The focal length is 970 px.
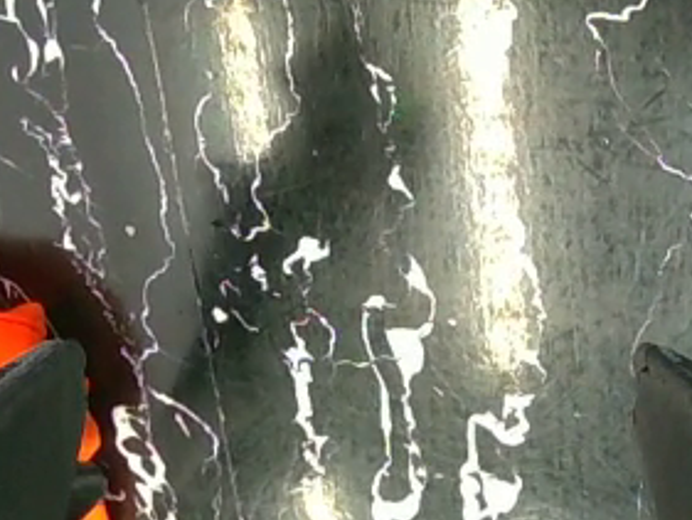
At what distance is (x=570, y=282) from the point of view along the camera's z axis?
29.6cm

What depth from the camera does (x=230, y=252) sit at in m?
0.360

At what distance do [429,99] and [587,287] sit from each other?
0.075 m

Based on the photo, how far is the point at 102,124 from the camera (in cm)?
36.5

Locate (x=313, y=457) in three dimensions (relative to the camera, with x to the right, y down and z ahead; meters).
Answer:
(-0.012, 0.077, 0.383)

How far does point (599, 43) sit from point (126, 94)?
6.89 inches

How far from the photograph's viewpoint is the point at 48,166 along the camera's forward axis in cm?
38.9

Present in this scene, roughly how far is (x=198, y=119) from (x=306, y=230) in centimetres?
5.5

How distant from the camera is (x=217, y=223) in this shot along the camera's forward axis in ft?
1.171

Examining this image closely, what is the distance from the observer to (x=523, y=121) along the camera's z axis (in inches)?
11.12

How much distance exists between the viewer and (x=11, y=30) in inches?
14.52

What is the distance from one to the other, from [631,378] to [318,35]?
0.145m

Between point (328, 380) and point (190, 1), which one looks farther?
point (328, 380)

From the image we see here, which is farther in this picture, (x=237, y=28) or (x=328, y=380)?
(x=328, y=380)

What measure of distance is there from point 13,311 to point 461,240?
20.3 centimetres

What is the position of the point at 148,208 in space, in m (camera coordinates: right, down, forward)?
(-0.075, -0.020, 0.371)

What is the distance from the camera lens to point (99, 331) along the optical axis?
41.5 centimetres

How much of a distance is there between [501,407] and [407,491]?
60mm

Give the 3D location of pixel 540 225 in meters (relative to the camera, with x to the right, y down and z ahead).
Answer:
(0.059, -0.011, 0.294)

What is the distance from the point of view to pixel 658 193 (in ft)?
0.888
